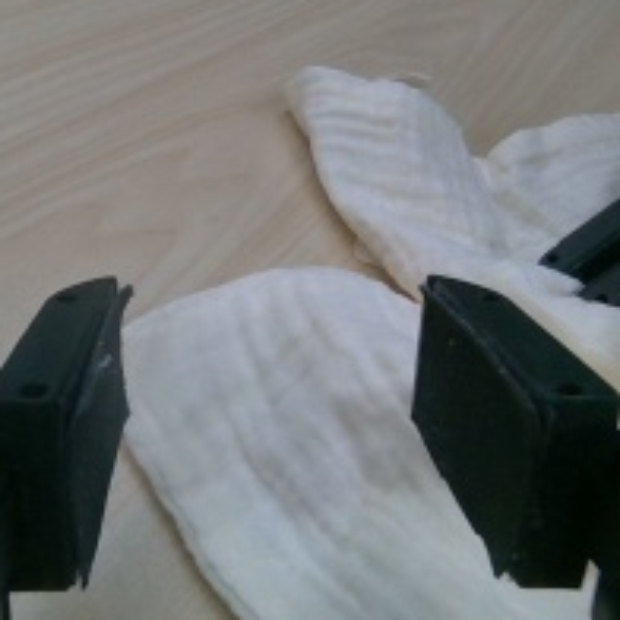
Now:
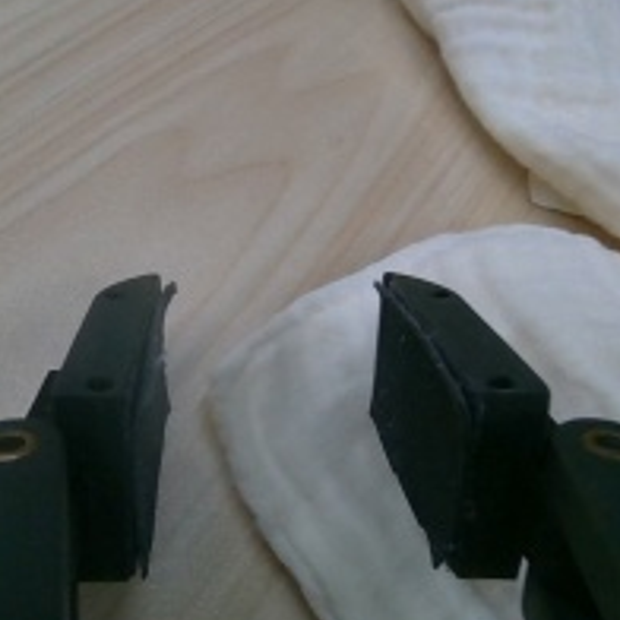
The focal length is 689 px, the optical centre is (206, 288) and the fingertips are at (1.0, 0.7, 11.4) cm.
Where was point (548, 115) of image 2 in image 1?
[377, 201]
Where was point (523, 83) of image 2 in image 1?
[362, 176]
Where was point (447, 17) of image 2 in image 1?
[316, 124]
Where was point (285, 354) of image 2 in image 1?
[157, 338]
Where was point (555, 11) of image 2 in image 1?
[394, 127]
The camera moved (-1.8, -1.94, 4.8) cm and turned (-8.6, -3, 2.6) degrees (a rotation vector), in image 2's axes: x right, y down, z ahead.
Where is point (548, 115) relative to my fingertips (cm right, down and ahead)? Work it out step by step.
In image 1: (377, 201)
Lens distortion: small
Without the rotation = (377, 201) rotated by (8.6, 3, -2.6) degrees = (415, 82)
Disparity in x = 415 − 548 = -133 px
Pixels from centre = 415 − 206 = 209 px
Depth = (focal length × move right − pixels from centre × move ahead) / disparity = (689 × (-1.8) − 209 × 4.8) / (-133) = (-1240.2 − 1003.2) / (-133) = -2243.4 / (-133) = 16.9 cm
Right of the camera = (x − centre x) × depth / focal length = (548 − 206) × 16.9 / 689 = 8.4 cm
Down from the camera = (y − centre y) × depth / focal length = (115 − 288) × 16.9 / 689 = -4.2 cm
Offset = (right, down, depth) − fingertips = (8.4, -4.2, 16.9) − (1.0, 0.7, 11.4) = (7.4, -4.9, 5.5) cm
If I closed now, would that point be between the fingertips? no
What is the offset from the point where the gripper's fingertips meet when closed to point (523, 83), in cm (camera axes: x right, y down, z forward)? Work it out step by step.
In image 1: (362, 176)
Lens distortion: small
Without the rotation = (362, 176) rotated by (8.6, 3, -2.6) degrees = (399, 56)
Disparity in x = 399 − 523 = -124 px
Pixels from centre = 399 − 206 = 193 px
Depth = (focal length × move right − pixels from centre × move ahead) / disparity = (689 × (-1.8) − 193 × 4.8) / (-124) = (-1240.2 − 926.4) / (-124) = -2166.6 / (-124) = 17.5 cm
Right of the camera = (x − centre x) × depth / focal length = (523 − 206) × 17.5 / 689 = 8.1 cm
Down from the camera = (y − centre y) × depth / focal length = (83 − 288) × 17.5 / 689 = -5.2 cm
Offset = (right, down, depth) − fingertips = (8.1, -5.2, 17.5) − (1.0, 0.7, 11.4) = (7.1, -5.9, 6.1) cm
If I closed now, would that point be between the fingertips? no
